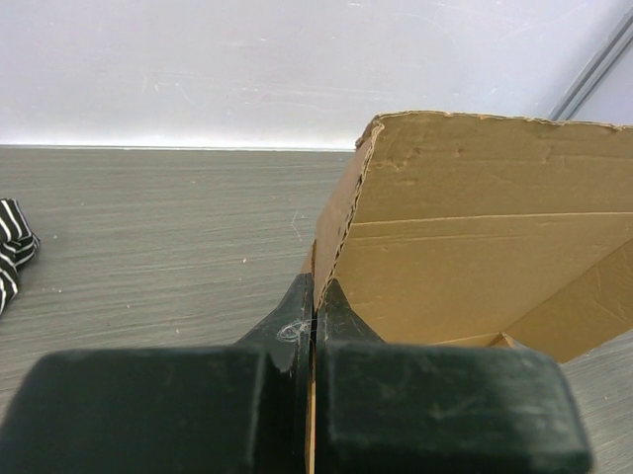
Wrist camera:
Looking at this photo, what's the depth of the raised cardboard wall at (476, 247)? Answer in a sentence.
=> In this image, the depth of the raised cardboard wall at (476, 247) is roughly 20.9cm.
Are the camera and the spot at (434, 303) more than 40cm apart?
=> nope
Tell me the distance between the raised cardboard wall at (476, 247) and the spot at (500, 220). Answer in a sentence.
=> The segment joining the raised cardboard wall at (476, 247) and the spot at (500, 220) has a length of 2.3cm.
Please report the distance between the lens and the spot at (500, 220). Answer in a sentence.
=> The image puts the spot at (500, 220) at a depth of 19.0cm.
Quick check: how far is the spot at (240, 258) from the spot at (20, 174)? Answer in a sentence.
=> The spot at (240, 258) and the spot at (20, 174) sit about 28.0cm from each other.
What margin of depth does the spot at (465, 320) have over the spot at (600, 145)? Answer in a sentence.
=> Taking the spot at (600, 145) as the reference, the spot at (465, 320) is farther away by 14.9cm.
How far into the scene is the spot at (361, 114), counting from the camera? Answer in a sentence.
=> The spot at (361, 114) has a depth from the camera of 64.0cm.
Kindly provide the distance between the spot at (600, 145) and the spot at (361, 114). Answer in a sentence.
=> The spot at (600, 145) and the spot at (361, 114) sit about 51.3cm from each other.
